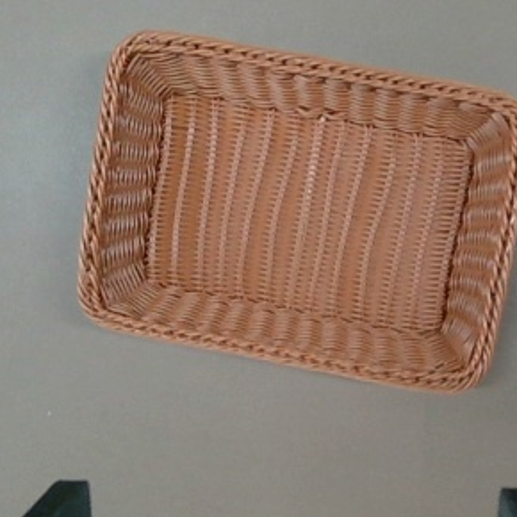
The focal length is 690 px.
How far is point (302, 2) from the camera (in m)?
0.602
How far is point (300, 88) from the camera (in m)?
0.578
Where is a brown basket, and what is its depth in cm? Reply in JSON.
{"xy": [303, 211], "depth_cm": 61.5}
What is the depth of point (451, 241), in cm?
61.0
